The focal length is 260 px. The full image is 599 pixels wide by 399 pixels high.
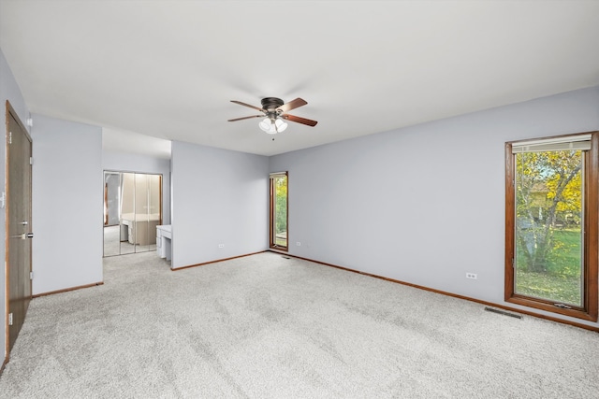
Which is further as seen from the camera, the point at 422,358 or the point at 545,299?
the point at 545,299

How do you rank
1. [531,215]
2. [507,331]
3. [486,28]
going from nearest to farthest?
[486,28], [507,331], [531,215]

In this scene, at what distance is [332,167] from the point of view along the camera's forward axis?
525 cm

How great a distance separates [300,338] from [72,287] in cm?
361

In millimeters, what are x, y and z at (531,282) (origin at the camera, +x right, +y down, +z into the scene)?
(2816, 1013, 3146)

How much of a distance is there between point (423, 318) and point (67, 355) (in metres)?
3.50

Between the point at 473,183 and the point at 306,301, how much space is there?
2.73m

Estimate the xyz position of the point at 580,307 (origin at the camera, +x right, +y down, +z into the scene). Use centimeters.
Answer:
(307, 119, 283)

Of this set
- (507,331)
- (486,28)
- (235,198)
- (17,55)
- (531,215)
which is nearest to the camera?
(486,28)

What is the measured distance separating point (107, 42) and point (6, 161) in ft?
4.52

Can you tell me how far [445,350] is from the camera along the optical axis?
2320 mm

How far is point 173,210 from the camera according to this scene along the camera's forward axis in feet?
16.2

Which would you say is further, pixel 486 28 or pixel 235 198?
pixel 235 198

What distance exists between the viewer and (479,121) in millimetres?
3408

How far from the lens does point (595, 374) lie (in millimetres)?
2021

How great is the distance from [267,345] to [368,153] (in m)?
3.51

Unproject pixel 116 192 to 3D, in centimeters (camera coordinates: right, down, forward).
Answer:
(-446, -18, 630)

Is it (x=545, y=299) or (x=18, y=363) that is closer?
(x=18, y=363)

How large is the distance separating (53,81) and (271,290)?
350 cm

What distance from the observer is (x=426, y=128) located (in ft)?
12.9

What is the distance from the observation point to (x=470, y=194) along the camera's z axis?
11.5 ft

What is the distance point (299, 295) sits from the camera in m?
3.66

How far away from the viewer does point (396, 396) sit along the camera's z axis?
179cm
